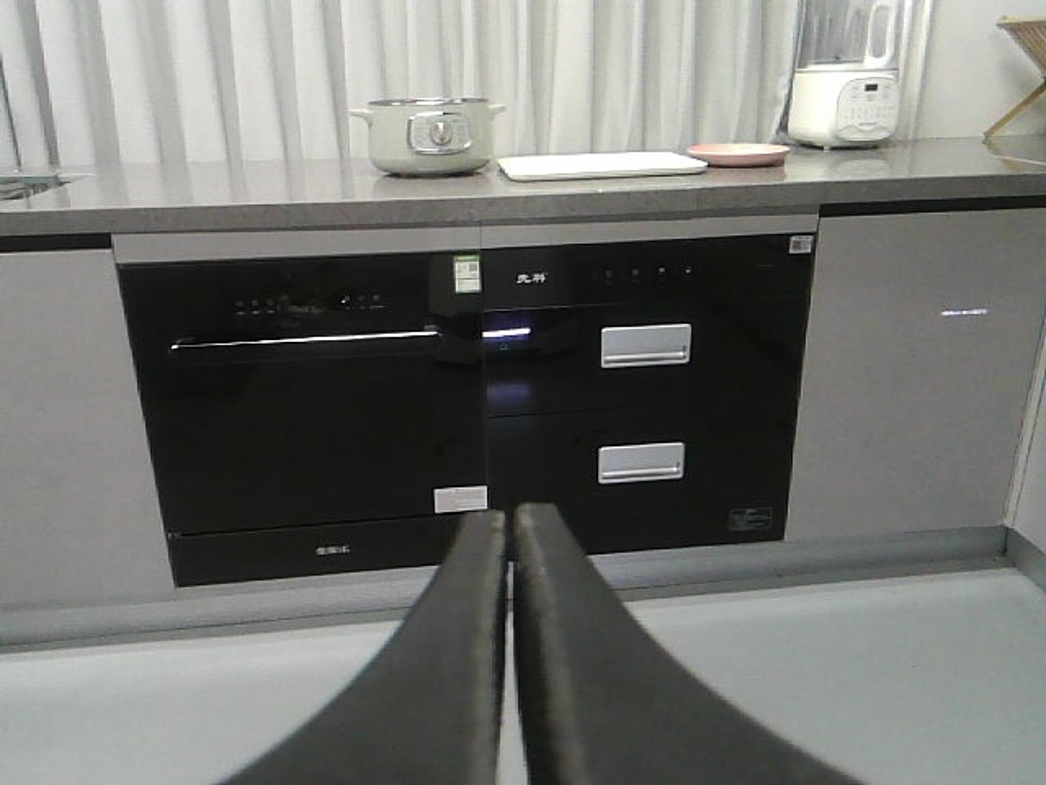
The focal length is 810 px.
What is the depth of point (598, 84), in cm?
191.9
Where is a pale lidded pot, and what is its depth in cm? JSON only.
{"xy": [427, 136], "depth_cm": 149.0}
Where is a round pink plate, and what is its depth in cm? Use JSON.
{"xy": [739, 156], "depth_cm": 156.9}
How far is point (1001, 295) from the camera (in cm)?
149.2
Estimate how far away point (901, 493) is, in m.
1.631
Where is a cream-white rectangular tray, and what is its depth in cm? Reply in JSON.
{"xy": [602, 165], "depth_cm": 159.1}
